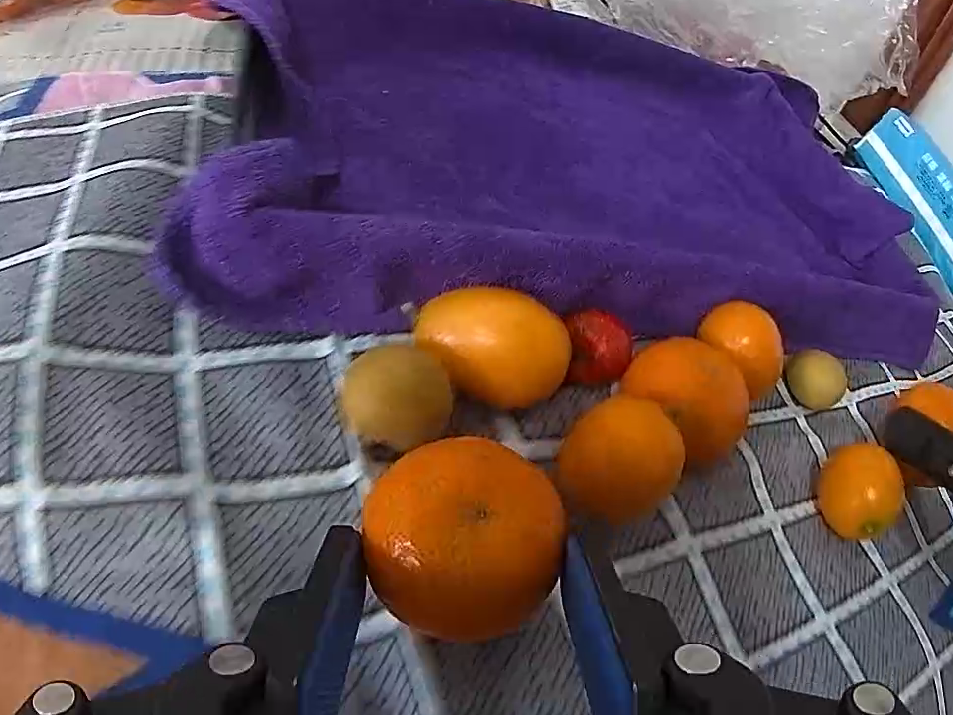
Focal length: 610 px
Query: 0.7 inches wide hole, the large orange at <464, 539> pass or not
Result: no
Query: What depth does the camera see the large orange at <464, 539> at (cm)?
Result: about 10.6 centimeters
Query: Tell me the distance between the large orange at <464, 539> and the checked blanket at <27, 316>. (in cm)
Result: about 12.8 centimeters
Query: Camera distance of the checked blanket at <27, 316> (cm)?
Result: about 13.3 centimeters
